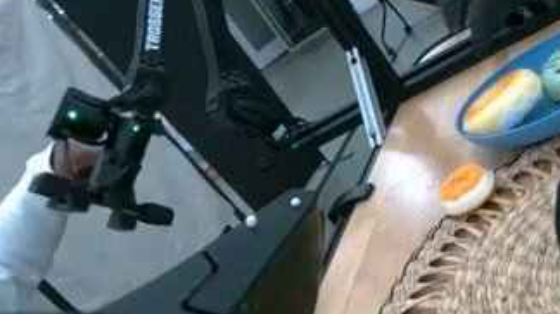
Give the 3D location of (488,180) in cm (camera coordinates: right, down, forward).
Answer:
(16.6, 2.0, 42.8)

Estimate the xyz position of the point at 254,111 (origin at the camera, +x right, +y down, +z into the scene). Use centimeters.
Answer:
(-3.6, -7.5, 92.5)

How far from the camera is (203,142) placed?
2.373 meters

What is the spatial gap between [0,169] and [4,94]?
30.7cm

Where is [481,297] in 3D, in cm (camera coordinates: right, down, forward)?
(12.9, 9.1, 34.7)

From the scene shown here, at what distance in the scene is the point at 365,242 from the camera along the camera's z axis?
531mm

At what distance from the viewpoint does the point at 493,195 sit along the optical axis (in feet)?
1.406

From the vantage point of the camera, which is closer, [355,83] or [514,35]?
[514,35]

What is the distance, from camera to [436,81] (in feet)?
2.528

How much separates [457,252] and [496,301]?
73mm

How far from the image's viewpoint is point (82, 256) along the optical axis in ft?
7.572

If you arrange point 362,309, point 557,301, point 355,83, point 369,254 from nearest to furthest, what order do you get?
1. point 557,301
2. point 362,309
3. point 369,254
4. point 355,83

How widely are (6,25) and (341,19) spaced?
2.056m

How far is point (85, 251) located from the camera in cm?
231.9

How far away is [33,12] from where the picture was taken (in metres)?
2.516

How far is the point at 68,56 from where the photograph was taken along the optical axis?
2.571 m

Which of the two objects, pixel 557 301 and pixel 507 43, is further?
pixel 507 43

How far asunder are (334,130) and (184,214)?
1898mm

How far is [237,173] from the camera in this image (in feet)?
7.926

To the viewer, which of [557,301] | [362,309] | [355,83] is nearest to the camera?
[557,301]

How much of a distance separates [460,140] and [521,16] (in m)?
0.219

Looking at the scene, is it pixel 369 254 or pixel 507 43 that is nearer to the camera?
pixel 369 254

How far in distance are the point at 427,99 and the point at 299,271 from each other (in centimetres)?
69.5
